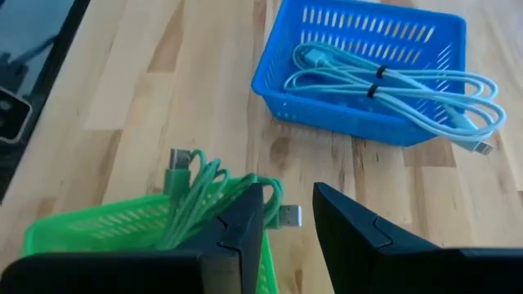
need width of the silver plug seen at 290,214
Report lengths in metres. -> 0.013
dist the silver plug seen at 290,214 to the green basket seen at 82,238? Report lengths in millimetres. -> 162
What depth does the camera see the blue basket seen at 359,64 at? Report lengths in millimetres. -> 239
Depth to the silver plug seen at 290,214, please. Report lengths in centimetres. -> 15.0
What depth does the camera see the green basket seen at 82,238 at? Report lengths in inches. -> 7.7
